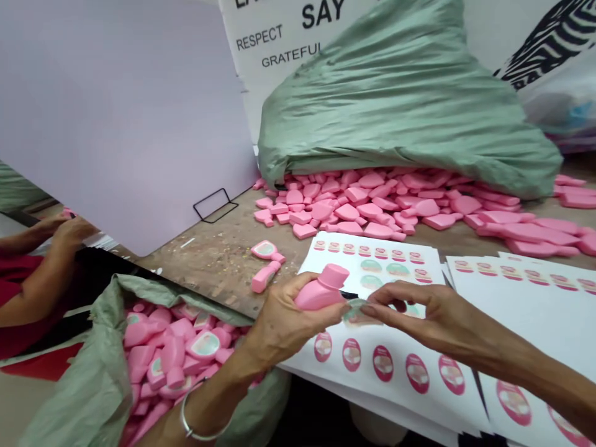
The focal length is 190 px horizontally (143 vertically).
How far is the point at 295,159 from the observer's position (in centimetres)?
56.5

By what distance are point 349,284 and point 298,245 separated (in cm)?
17.1

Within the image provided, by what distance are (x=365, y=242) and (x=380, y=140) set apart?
411 millimetres

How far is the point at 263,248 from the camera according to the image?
46.9cm

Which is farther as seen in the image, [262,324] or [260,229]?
[260,229]

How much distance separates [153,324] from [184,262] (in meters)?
0.181

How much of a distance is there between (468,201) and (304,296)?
1.903 feet

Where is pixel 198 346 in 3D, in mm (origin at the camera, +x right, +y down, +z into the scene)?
(-191, 311, 348)

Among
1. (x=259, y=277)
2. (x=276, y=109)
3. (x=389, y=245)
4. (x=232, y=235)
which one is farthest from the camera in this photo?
(x=276, y=109)

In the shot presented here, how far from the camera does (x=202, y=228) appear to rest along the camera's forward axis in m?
0.592

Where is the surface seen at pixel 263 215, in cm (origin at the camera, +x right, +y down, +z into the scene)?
(-10.9, -3.3, 59.1)

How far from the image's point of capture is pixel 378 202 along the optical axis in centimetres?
56.3

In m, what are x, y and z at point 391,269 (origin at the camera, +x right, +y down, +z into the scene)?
(0.184, 0.123, 0.419)

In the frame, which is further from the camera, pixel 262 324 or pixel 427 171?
pixel 427 171

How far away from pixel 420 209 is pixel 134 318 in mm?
808

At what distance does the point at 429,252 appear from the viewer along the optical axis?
0.457 metres

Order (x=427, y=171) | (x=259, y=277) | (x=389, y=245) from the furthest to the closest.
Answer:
(x=427, y=171), (x=389, y=245), (x=259, y=277)

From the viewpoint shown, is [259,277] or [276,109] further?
[276,109]

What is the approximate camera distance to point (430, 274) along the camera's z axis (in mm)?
407

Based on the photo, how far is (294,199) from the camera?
2.067 feet

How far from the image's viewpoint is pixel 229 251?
500mm

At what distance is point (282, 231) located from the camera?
1.833ft

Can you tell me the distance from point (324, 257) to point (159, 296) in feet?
1.371
